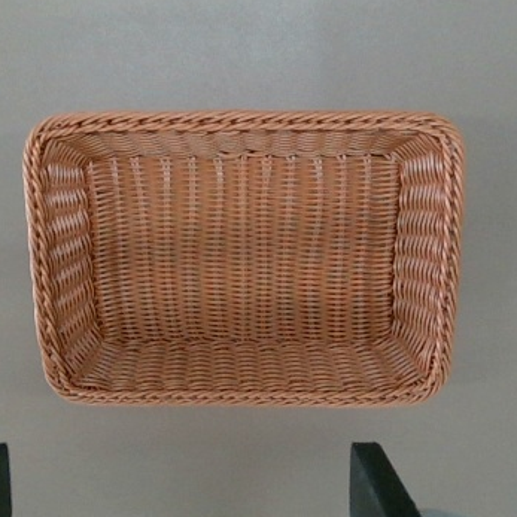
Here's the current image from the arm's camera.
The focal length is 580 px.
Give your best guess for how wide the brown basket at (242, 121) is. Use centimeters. 23.6
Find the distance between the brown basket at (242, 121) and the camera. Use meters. 0.439
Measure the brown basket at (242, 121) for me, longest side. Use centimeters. 34.0
